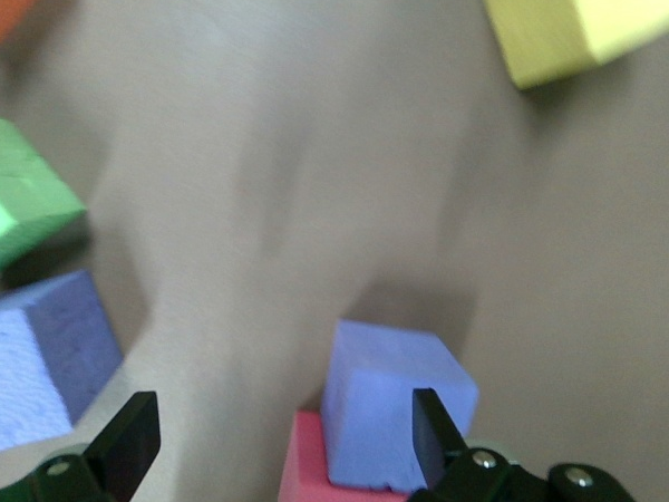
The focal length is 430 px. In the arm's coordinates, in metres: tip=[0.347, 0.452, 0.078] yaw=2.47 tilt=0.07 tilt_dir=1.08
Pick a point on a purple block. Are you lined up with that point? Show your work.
Purple block: pixel (380, 363)
Going straight down, the gripper lands at: (292, 316)
Gap right in the image ≈ 0.041 m
Gap up in the image ≈ -0.003 m
Image right, in the arm's axes = (cos(yaw), sin(yaw)) = (cos(2.47), sin(2.47)) = (-0.783, 0.622)
Image up, in the arm's axes = (-sin(yaw), cos(yaw)) = (-0.622, -0.783)
Move = gap right × image right + gap up × image up = 0.041 × (-0.783, 0.622) + (-0.003) × (-0.622, -0.783) = (-0.030, 0.028) m
Goal = tip + move = (0.347, 0.452) + (-0.030, 0.028) = (0.317, 0.480) m
Distance to move = √((-0.030)² + 0.028²) = 0.041 m
Lined up (within 0.02 m)? 0.041 ≥ 0.02, so no
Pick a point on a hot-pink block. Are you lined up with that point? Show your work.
Hot-pink block: pixel (306, 483)
Going straight down, the gripper lands at: (292, 316)
Gap right in the image ≈ 0.006 m
Gap up in the image ≈ -0.051 m
Image right, in the arm's axes = (cos(yaw), sin(yaw)) = (cos(2.47), sin(2.47)) = (-0.783, 0.622)
Image up, in the arm's axes = (-sin(yaw), cos(yaw)) = (-0.622, -0.783)
Move = gap right × image right + gap up × image up = 0.006 × (-0.783, 0.622) + (-0.051) × (-0.622, -0.783) = (0.027, 0.044) m
Goal = tip + move = (0.347, 0.452) + (0.027, 0.044) = (0.374, 0.496) m
Distance to move = √(0.027² + 0.044²) = 0.052 m
Lined up (within 0.02 m)? 0.052 ≥ 0.02, so no
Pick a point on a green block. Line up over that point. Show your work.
Green block: pixel (13, 202)
Going straight down, the gripper lands at: (292, 316)
Gap right in the image ≈ -0.113 m
Gap up in the image ≈ 0.072 m
Image right, in the arm's axes = (cos(yaw), sin(yaw)) = (cos(2.47), sin(2.47)) = (-0.783, 0.622)
Image up, in the arm's axes = (-sin(yaw), cos(yaw)) = (-0.622, -0.783)
Move = gap right × image right + gap up × image up = -0.113 × (-0.783, 0.622) + 0.072 × (-0.622, -0.783) = (0.044, -0.127) m
Goal = tip + move = (0.347, 0.452) + (0.044, -0.127) = (0.391, 0.325) m
Distance to move = √(0.044² + (-0.127)²) = 0.134 m
Lined up to begin with (within 0.02 m)? 0.134 ≥ 0.02, so no
